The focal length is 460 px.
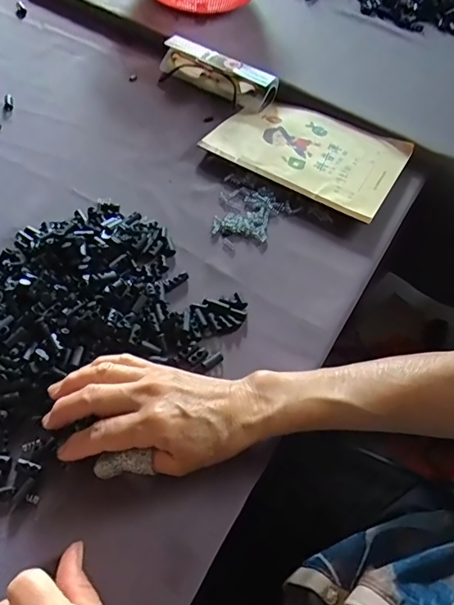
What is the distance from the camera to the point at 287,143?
1.779 ft

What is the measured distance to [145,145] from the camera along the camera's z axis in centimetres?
53.3

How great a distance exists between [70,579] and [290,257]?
32.7 cm

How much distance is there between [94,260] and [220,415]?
18.9 centimetres

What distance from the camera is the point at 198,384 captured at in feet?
1.076

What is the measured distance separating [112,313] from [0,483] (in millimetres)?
149

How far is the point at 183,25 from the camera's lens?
67.0cm

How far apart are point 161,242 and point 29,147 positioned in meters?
0.209

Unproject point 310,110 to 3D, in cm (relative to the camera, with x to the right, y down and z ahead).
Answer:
(10.4, -24.0, 58.1)

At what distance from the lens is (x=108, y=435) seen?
0.985 ft

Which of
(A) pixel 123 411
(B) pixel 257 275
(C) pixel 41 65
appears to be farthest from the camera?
(C) pixel 41 65

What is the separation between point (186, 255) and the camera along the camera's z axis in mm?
456

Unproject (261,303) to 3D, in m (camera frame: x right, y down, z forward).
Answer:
(0.031, 0.001, 0.430)

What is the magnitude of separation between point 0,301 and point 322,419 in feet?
0.901

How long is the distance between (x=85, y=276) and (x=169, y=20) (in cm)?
47.6

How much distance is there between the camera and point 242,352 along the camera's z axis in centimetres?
40.3

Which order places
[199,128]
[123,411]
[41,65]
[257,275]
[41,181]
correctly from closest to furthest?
1. [123,411]
2. [257,275]
3. [41,181]
4. [199,128]
5. [41,65]

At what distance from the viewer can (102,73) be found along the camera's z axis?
0.598 m

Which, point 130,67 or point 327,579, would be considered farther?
point 130,67

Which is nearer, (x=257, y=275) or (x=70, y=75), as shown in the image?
(x=257, y=275)

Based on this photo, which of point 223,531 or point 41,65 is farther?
point 41,65

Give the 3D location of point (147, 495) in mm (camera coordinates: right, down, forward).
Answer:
(-56, 137, 330)

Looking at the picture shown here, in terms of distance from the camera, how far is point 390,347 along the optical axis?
82.6 cm
